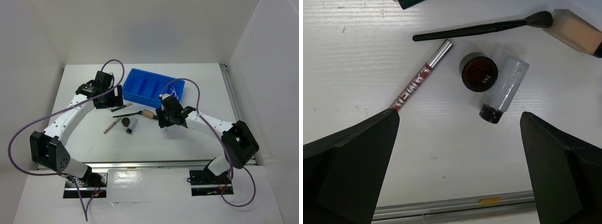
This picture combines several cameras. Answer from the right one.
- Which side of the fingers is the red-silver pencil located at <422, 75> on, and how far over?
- left: 5.2 cm
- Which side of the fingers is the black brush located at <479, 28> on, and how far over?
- right: 2.0 cm
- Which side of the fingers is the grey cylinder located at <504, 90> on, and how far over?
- right: 5.3 cm
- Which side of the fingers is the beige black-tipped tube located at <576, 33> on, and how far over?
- right: 14.1 cm
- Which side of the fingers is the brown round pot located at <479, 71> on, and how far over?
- right: 2.0 cm
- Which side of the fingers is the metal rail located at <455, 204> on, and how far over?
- left: 1.3 cm
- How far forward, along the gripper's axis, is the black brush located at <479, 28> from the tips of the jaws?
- approx. 15.8 cm
